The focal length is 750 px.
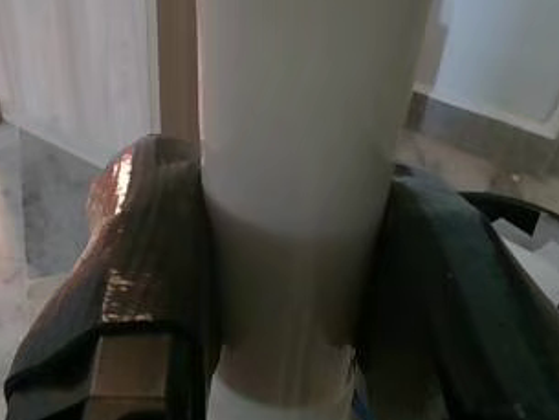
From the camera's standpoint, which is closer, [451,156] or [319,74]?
[319,74]

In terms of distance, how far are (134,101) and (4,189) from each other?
31.9 centimetres

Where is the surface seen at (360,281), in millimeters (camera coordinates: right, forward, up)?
(9, 90, -8)

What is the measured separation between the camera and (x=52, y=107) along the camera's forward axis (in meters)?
1.159

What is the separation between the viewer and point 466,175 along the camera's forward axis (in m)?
1.317

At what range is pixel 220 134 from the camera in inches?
2.97

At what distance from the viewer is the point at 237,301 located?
9.0 centimetres

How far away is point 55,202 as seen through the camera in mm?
1194

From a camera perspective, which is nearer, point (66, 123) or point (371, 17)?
point (371, 17)

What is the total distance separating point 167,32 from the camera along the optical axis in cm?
94.4

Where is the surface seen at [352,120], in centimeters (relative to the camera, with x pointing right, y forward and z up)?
(0.7, 7.4, 0.9)

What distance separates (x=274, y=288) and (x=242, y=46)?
3.0 cm

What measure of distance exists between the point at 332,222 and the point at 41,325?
0.032 meters

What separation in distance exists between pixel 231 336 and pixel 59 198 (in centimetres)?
116.0

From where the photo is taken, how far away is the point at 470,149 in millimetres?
1350

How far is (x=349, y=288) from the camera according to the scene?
0.292 feet

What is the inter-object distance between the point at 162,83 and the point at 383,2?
0.949 m

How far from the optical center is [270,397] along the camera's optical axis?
10.3 cm

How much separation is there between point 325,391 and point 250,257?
0.099 ft

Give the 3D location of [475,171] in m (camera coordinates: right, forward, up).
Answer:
(0.338, 1.325, 0.068)
